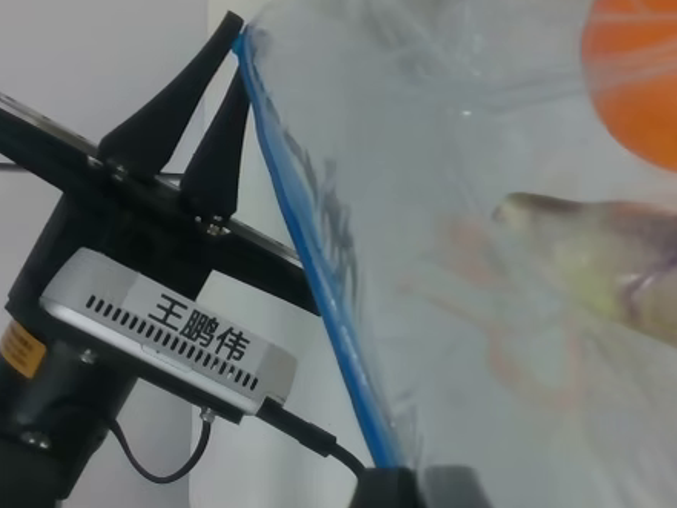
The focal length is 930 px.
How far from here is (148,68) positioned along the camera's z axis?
88.9 cm

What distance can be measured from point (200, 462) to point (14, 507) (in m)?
0.55

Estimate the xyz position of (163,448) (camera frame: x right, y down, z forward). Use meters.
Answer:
(-0.186, 0.208, 1.002)

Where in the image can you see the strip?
[321,289]

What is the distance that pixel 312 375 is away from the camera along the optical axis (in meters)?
0.69

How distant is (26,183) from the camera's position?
2.840ft

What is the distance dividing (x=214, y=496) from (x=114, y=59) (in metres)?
0.42

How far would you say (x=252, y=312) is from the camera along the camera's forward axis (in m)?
0.80

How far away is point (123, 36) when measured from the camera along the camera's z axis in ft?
2.87

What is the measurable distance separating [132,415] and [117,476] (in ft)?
0.21

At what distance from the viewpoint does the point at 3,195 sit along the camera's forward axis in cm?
85.9

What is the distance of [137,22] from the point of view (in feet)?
2.88

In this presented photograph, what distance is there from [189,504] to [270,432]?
0.808 ft

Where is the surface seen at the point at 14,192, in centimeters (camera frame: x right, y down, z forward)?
(-28.8, -5.4, 86.3)

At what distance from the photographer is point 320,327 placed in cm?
67.6
